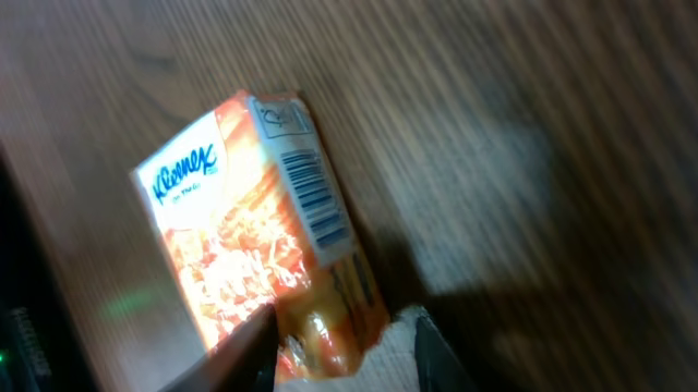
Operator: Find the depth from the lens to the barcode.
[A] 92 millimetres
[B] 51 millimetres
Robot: [A]
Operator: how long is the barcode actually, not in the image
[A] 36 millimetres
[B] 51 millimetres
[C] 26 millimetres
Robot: [C]
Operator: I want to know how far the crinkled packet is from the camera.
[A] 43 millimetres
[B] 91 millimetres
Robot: [B]
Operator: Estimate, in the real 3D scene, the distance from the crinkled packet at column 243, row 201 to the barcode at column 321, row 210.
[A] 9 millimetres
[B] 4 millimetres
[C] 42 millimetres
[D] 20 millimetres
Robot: [D]
